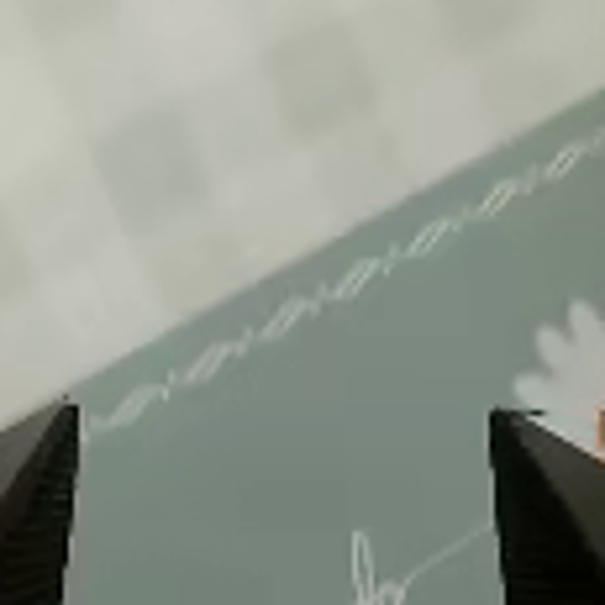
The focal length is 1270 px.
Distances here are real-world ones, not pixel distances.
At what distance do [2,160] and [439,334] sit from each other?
0.192 meters

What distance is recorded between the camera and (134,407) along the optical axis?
50.8 cm

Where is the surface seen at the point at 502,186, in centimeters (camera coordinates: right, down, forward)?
(8.5, -4.9, 53.7)

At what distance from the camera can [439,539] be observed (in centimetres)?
53.2

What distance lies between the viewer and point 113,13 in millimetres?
499

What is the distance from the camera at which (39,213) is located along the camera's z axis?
0.498 meters

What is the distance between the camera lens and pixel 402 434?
0.530 metres

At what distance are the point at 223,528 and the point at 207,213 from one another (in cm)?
12.8

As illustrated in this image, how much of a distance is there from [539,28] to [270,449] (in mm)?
211

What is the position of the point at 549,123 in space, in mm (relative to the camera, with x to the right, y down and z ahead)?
(106, -77, 540)

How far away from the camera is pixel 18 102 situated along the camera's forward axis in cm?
49.4

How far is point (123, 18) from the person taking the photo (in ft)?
1.640

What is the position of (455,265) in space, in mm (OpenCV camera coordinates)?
(64, -16, 534)

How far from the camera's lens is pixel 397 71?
0.525 m

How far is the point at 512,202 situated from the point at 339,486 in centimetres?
14.1

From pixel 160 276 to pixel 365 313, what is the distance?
8.6 cm

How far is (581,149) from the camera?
0.544 metres

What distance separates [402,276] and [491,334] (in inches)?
1.82
